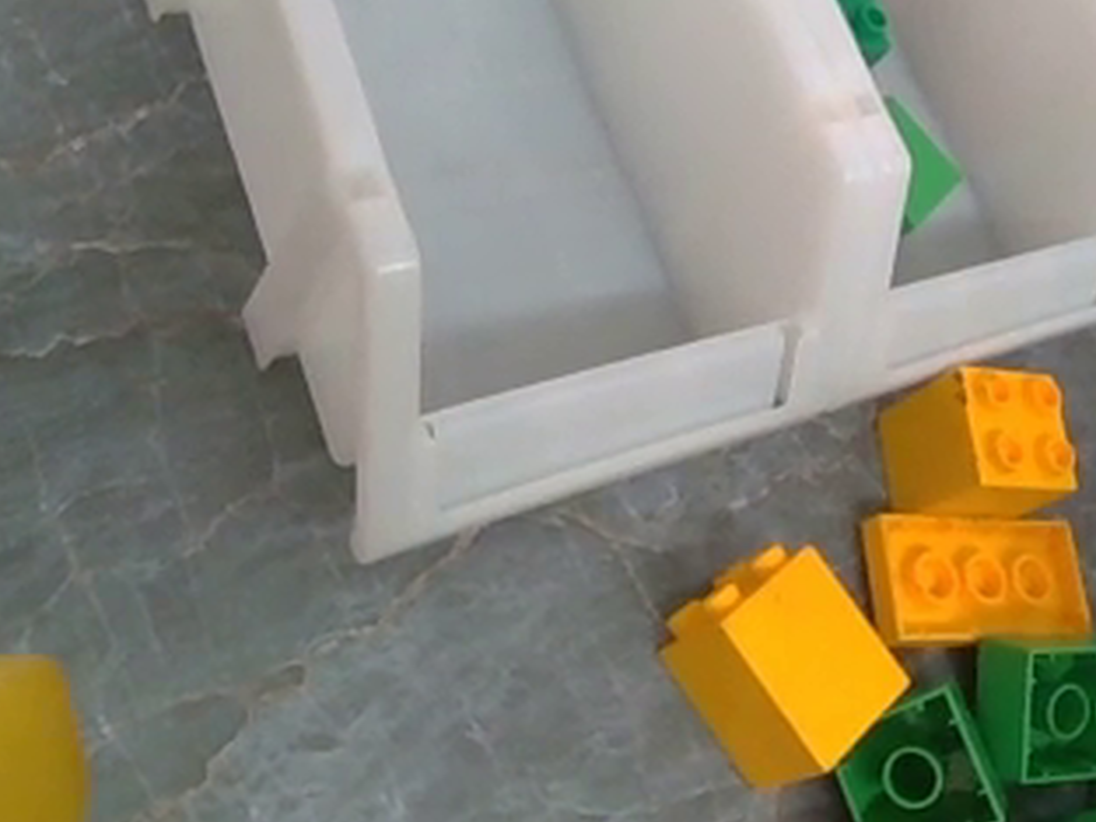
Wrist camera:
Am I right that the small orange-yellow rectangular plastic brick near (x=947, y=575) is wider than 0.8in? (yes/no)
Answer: yes
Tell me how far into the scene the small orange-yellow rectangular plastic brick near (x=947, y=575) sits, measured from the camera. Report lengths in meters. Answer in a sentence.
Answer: From the viewpoint of this photo, the small orange-yellow rectangular plastic brick near (x=947, y=575) is 0.349m away.
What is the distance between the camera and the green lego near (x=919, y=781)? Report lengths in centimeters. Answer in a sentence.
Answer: From where the picture was taken, the green lego near (x=919, y=781) is about 30.9cm away.
